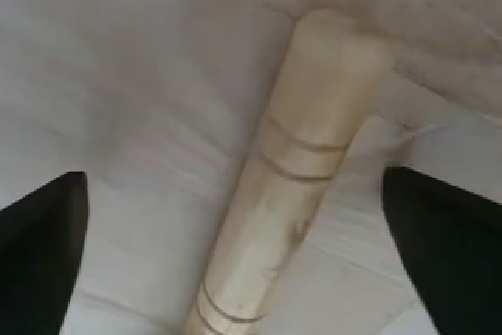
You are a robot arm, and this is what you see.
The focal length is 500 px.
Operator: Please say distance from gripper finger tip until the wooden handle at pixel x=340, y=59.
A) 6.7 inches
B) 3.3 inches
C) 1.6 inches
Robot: C
